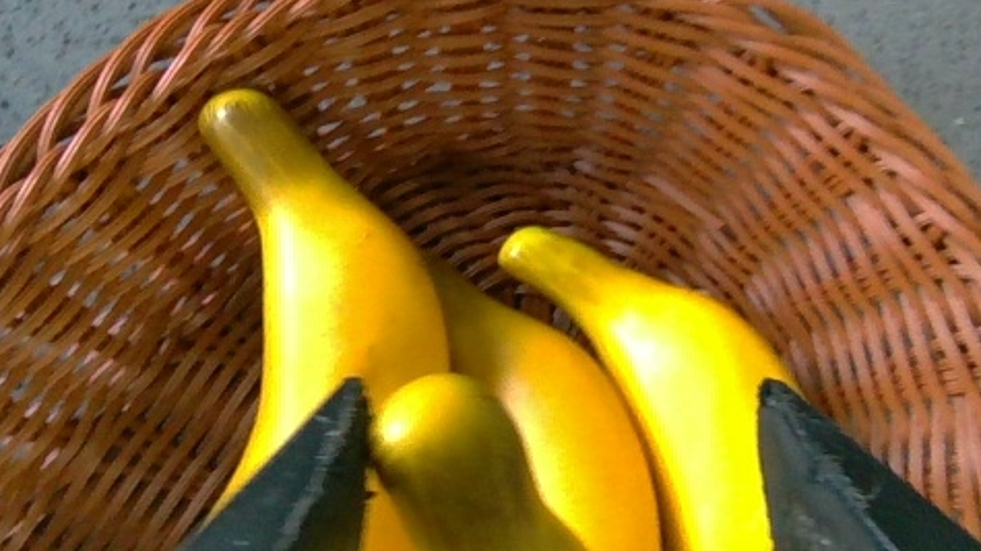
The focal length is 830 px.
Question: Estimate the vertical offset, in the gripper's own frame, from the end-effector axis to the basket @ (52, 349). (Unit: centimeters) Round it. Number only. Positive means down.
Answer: 5

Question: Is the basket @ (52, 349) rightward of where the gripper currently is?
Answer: No

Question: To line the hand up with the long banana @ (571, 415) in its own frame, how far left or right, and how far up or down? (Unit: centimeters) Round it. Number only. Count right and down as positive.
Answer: (1, 5)

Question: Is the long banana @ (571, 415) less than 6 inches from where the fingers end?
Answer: Yes

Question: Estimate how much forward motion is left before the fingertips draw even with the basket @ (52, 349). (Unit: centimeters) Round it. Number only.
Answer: 7

